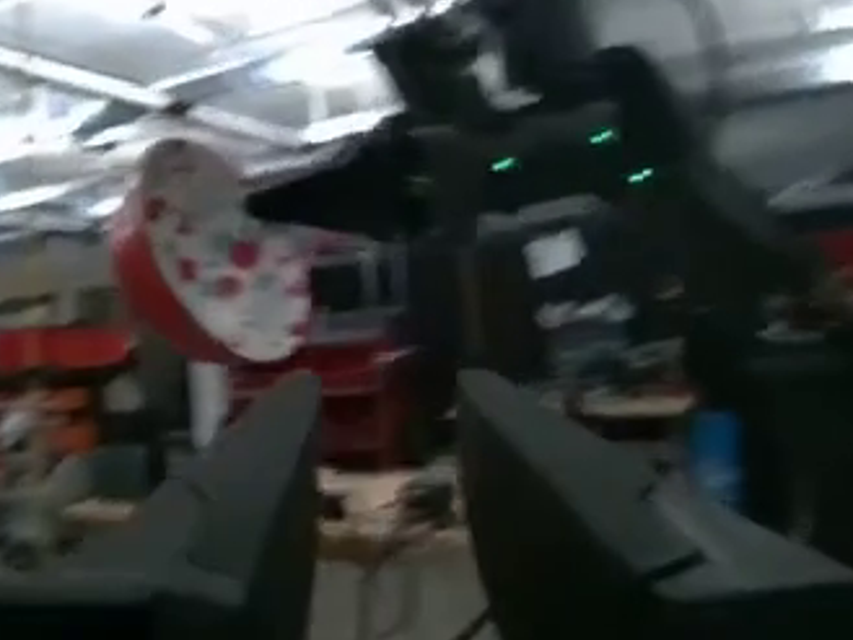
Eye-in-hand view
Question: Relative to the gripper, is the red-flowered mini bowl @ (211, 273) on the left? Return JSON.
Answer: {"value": true}

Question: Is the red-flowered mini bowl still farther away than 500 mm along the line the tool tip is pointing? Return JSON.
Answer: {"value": false}

